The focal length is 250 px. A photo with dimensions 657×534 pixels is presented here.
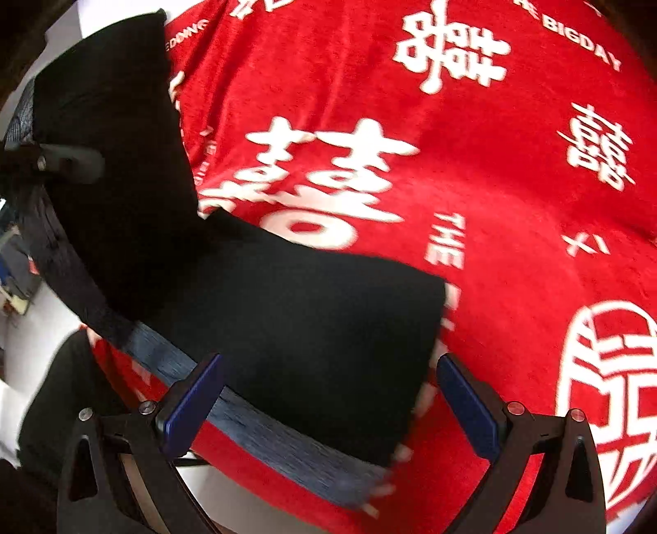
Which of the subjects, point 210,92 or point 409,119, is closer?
point 409,119

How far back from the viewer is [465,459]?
125 mm

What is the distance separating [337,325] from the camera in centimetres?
18.2

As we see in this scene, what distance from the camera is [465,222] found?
270mm

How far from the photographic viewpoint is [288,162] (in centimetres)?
44.0

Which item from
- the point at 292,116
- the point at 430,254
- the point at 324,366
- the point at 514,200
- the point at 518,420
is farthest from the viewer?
the point at 292,116

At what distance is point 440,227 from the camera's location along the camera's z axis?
0.266m

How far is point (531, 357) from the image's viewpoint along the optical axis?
0.157m

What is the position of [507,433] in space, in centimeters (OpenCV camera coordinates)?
(5.6, 4.8, 5.5)

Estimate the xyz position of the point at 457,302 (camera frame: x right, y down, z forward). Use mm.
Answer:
(111, 19, 203)

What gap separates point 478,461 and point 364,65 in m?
0.520

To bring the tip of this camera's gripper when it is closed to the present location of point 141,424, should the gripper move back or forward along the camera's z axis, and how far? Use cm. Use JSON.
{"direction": "back", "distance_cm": 7.3}

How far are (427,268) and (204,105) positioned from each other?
643 mm

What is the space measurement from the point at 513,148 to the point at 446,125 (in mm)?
117

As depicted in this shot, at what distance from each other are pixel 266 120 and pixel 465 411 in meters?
0.549

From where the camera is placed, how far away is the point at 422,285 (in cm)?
20.2

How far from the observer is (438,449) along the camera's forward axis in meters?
0.135

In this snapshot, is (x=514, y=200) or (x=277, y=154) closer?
(x=514, y=200)

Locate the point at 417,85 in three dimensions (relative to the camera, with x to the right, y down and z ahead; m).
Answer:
(0.138, -0.308, 0.301)

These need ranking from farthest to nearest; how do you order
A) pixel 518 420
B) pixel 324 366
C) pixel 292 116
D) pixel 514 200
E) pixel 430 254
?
1. pixel 292 116
2. pixel 514 200
3. pixel 430 254
4. pixel 324 366
5. pixel 518 420

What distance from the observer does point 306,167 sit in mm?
421

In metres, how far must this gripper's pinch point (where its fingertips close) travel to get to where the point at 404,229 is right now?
0.186

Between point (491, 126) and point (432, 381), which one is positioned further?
point (491, 126)

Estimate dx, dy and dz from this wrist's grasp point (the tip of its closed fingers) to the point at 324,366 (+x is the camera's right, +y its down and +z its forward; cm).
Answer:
(-0.5, 2.0, 3.5)

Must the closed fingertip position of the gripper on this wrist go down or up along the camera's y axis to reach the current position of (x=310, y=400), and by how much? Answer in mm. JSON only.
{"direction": "down", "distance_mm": 40}

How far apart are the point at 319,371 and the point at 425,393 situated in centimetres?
7.9

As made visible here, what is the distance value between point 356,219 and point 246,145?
0.372 m
